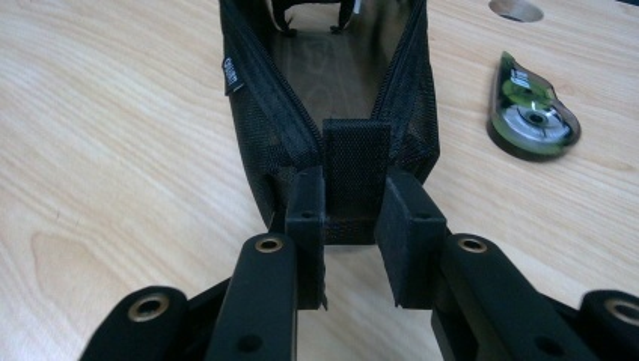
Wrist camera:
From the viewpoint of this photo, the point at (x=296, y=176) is 0.094 m away.
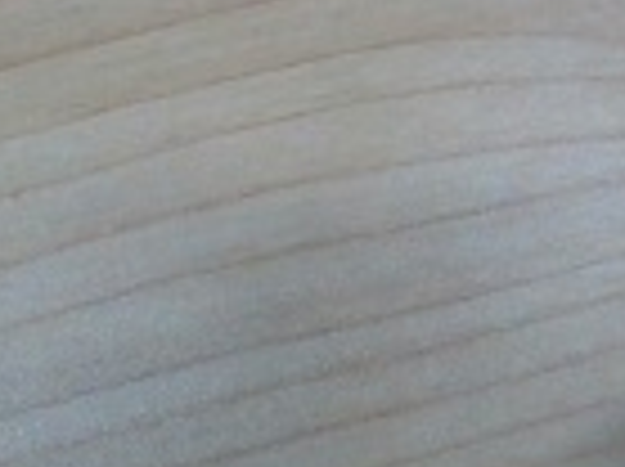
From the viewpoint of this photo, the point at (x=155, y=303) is 0.107 m away.
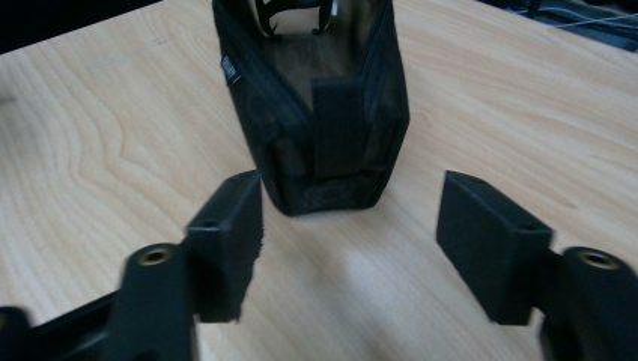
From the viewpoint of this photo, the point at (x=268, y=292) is 0.152 m away.
